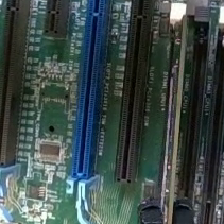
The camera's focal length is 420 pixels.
1. More than 0.25 m between the camera and the ram at 172,118? Reply YES or NO.
NO
2. Camera-to-motherboard at 47,116 range? I need it in m. Number only.
0.207
3. Is the separation between the surface at 24,189 and the camera under 0.5 m? Reply YES or NO.
YES
